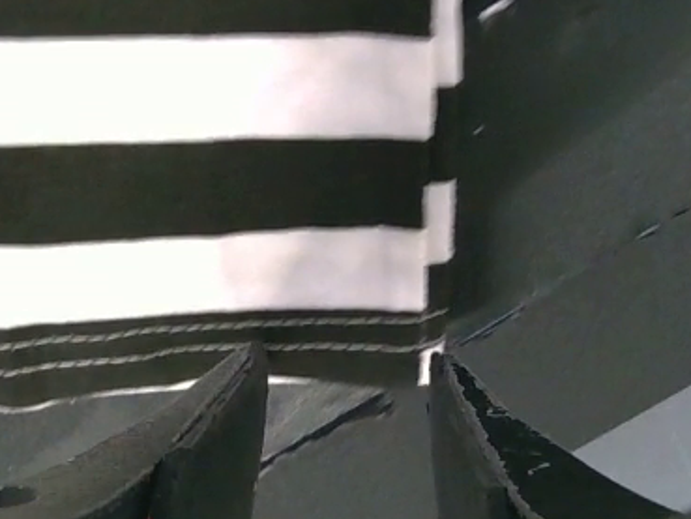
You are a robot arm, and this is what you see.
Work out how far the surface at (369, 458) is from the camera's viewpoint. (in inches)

7.2

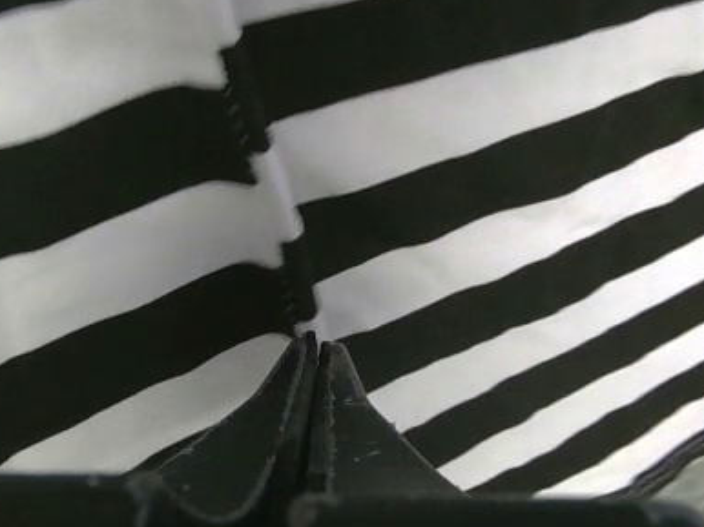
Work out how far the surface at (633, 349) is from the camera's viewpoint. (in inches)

9.3

